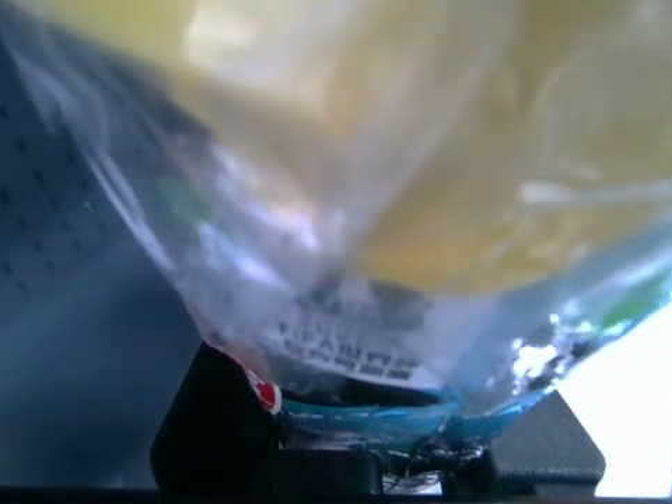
Prompt: How far back from the lens is the spot at (81, 430)? [m]
Response: 0.284 metres

Prompt: If I'm looking through this camera, how far away is the spot at (79, 450)? [m]
Response: 0.277 metres

Prompt: How far away from the viewer does the spot at (590, 396) sit? [m]
Response: 0.481 metres

Prompt: Which object lies further away from the lens, the spot at (39, 219) or the spot at (669, 462)?
Response: the spot at (669, 462)

Prompt: Nearer to camera: the spot at (42, 450), or the spot at (140, 266)?
Response: the spot at (42, 450)

